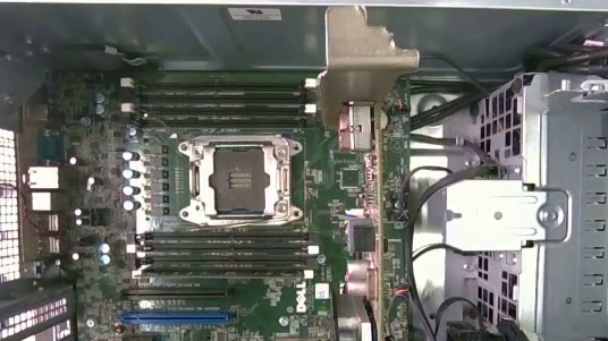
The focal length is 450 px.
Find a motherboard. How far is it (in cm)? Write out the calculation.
Position in the image: (220, 218)
Edge pixels: (57, 262), (403, 262)
Size in the image = 403 - 57 = 346 px
Physical size ≈ 29.3 cm
Depth = focal length * physical size / size in the image = 450 * 29.3 / 346 = 38.1 cm
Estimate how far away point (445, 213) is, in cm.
30.7
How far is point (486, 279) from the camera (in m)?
0.38
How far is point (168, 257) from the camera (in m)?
0.38
